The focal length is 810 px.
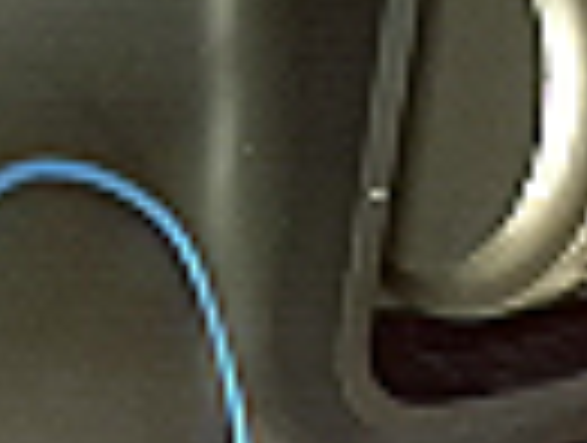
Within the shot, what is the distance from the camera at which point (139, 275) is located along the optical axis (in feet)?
0.729

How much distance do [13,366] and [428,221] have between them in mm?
113

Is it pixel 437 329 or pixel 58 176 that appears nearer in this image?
pixel 58 176

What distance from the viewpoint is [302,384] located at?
0.824 ft

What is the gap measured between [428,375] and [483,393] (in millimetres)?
19

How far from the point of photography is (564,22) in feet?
0.592

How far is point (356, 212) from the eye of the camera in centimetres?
21.9

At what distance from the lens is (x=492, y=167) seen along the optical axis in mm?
196

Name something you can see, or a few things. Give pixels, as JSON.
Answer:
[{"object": "blue cable", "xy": [194, 284]}]

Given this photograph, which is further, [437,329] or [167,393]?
[437,329]

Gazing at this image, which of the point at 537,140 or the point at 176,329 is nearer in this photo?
the point at 537,140

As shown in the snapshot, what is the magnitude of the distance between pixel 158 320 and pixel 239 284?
26 mm

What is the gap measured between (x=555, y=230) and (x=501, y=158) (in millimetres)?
21

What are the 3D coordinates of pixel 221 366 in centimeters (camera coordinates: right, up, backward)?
(-2.1, -4.2, -23.8)

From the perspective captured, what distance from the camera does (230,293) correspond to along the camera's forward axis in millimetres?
237

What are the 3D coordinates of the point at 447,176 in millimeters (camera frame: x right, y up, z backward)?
(40, 12, -209)

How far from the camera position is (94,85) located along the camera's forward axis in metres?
0.207

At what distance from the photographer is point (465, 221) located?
0.204 m
